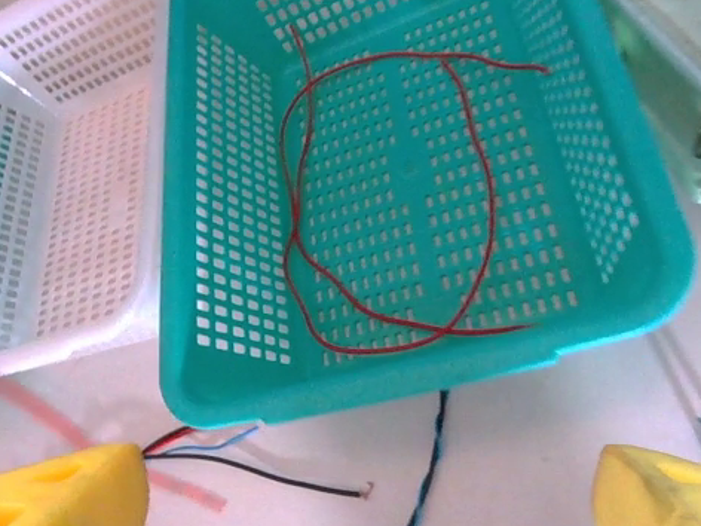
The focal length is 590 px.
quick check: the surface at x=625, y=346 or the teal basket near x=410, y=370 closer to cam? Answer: teal basket near x=410, y=370
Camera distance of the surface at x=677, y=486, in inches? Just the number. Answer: 2.9
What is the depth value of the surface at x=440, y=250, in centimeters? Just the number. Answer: 38.4
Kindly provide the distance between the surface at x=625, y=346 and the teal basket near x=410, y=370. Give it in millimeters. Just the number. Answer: 142
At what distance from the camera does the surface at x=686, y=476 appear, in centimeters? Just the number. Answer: 7.8
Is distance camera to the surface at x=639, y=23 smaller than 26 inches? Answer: Yes.
